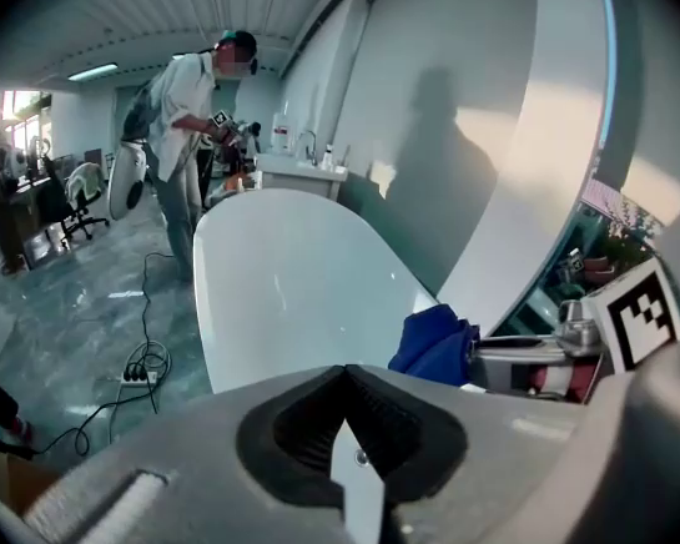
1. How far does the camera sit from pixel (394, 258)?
It's roughly 73.9 cm from the lens.
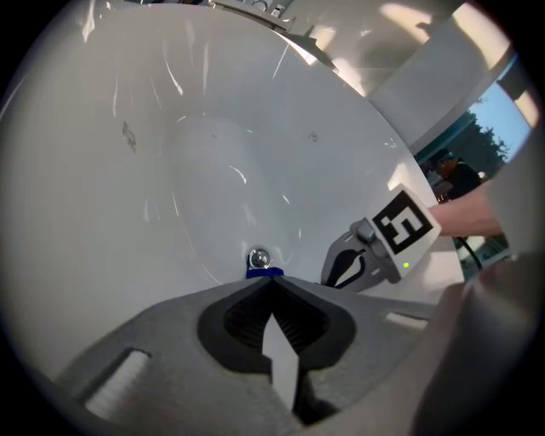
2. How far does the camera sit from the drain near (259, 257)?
It's roughly 37.5 cm from the lens.
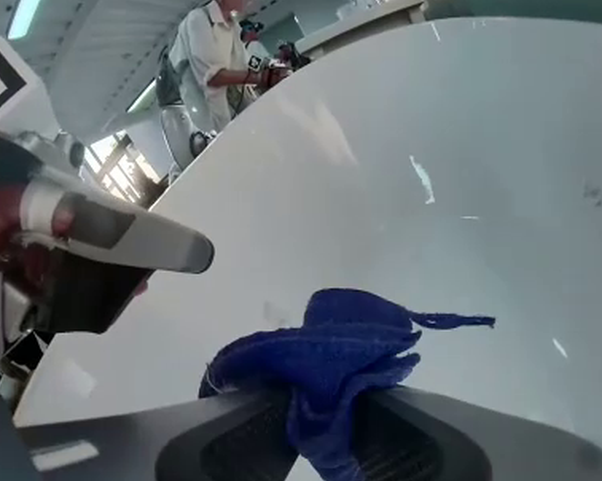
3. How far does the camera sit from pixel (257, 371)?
It's roughly 9.7 cm from the lens.
